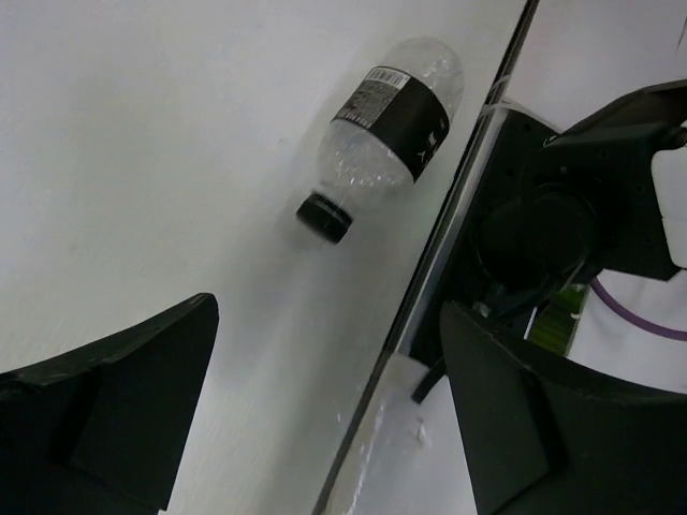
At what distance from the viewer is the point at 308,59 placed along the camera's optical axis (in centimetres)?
29.2

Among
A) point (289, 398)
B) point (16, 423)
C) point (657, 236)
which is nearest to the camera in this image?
point (16, 423)

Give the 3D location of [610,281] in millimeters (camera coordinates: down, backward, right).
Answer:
(16, -329, 210)

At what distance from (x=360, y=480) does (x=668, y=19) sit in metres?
0.464

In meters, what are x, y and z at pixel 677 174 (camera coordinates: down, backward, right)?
(-0.031, -0.146, 0.117)

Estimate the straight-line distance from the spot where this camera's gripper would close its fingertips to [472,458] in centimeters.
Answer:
6.6

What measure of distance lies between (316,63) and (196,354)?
0.766 ft

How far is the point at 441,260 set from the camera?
11.42 inches

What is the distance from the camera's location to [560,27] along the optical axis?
1.131ft

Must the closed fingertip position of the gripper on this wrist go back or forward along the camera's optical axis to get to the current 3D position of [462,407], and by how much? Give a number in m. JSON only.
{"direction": "back", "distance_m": 0.028}

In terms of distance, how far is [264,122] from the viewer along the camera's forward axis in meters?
0.279

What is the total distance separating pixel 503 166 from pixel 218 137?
0.201 metres

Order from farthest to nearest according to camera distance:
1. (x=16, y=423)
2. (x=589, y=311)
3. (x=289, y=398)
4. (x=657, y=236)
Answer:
(x=589, y=311) → (x=289, y=398) → (x=657, y=236) → (x=16, y=423)

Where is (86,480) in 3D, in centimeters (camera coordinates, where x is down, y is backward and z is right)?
(4.1, -7.7, -4.8)

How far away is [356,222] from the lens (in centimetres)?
28.5

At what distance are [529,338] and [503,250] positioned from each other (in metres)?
0.084

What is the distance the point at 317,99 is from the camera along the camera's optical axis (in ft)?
0.951

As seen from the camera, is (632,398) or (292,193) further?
(292,193)

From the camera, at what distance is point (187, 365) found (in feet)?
0.408

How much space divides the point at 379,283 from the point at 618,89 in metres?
0.270

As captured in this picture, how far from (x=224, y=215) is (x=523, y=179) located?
6.84 inches

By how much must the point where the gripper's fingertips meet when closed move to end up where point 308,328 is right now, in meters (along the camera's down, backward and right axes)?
(0.026, -0.119, -0.016)

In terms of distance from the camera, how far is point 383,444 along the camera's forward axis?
10.49 inches

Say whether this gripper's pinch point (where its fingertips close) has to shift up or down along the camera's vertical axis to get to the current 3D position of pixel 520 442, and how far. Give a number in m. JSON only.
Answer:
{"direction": "down", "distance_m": 0.019}

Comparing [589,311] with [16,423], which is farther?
[589,311]

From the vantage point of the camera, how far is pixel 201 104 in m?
0.271

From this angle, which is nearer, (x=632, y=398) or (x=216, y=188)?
(x=632, y=398)
